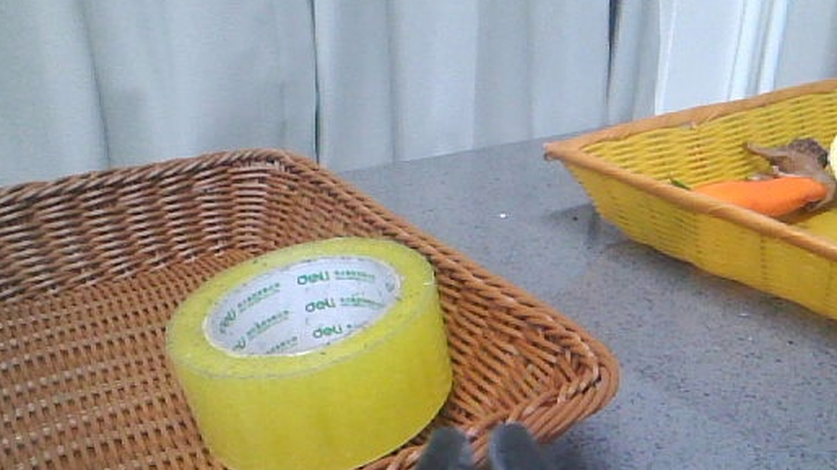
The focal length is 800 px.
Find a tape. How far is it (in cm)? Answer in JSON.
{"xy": [309, 355], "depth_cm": 29.2}
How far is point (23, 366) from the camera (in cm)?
39.0
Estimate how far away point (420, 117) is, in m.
0.752
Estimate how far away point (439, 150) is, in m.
0.773
